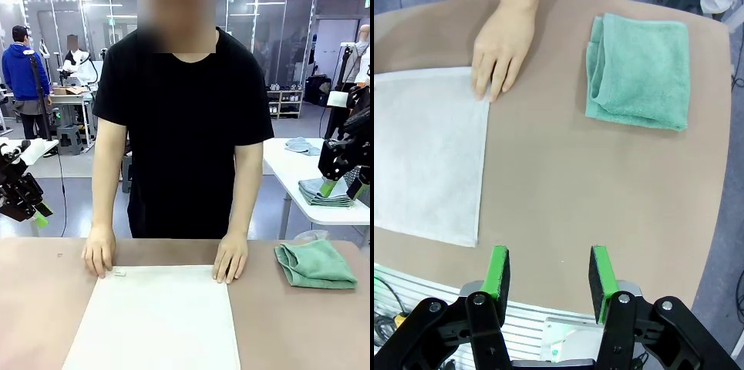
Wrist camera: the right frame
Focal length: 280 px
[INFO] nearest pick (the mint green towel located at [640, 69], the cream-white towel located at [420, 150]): the mint green towel
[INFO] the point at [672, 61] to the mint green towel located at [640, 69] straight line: 2.6 in
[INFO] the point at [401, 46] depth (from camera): 18.9 in
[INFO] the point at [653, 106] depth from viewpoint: 16.4 in
